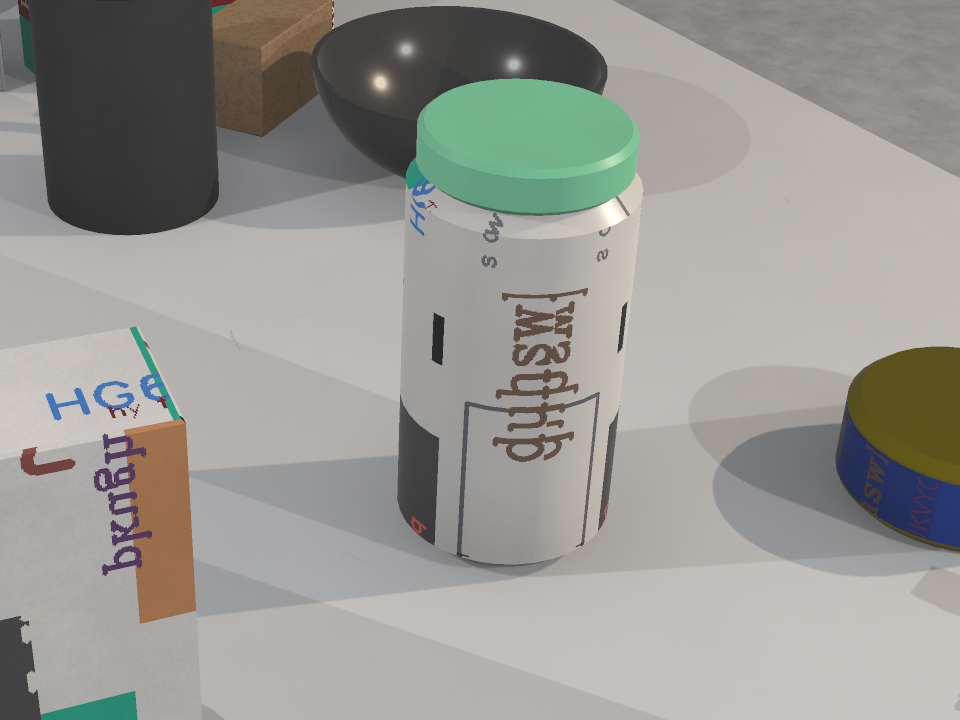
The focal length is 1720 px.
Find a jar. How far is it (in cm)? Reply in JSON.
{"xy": [515, 317], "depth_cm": 51.1}
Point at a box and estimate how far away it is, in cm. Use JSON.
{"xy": [265, 60], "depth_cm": 81.4}
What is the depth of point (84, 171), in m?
0.732
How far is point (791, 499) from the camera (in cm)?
61.0
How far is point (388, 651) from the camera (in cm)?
53.5
